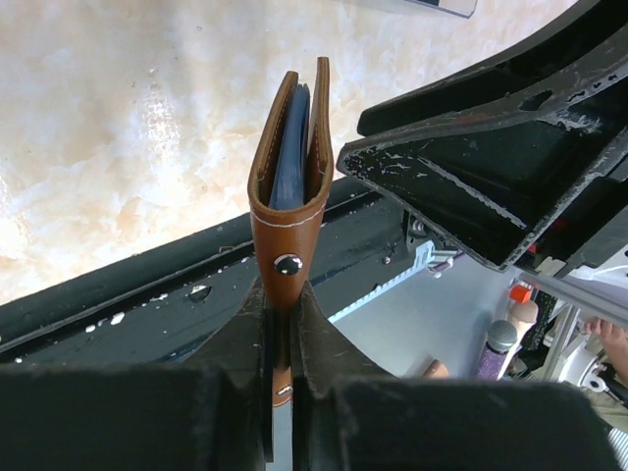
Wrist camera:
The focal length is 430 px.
depth from camera for point (608, 232)
14.8 centimetres.

How far is point (48, 347) from where the picture was taken?
26.2 centimetres.

What's the additional depth of point (201, 273) compared with point (185, 27)?
8.3 centimetres.

What's the distance to point (507, 302) from the camera position?
84.7 centimetres.

What's the distance from my viewpoint to point (266, 60)?
28.8 centimetres.

How far away from the viewer does point (78, 301) sit?
26.9 centimetres.

